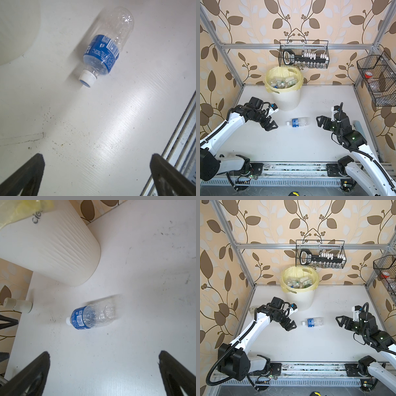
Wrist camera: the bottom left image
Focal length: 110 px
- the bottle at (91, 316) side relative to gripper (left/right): Left.
